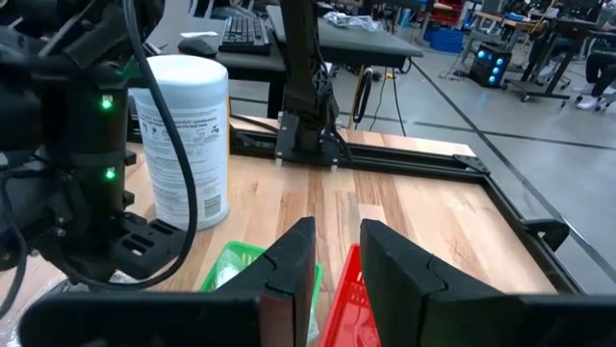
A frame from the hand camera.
The red basket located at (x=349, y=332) sits on which side of the fingers, left or right? Answer in a sentence. To line up with the red basket, the gripper must shift right.
If I'm looking through this camera, how far away is the red basket? Answer in a sentence. Along the camera's viewing axis, the red basket is 34.8 cm out.
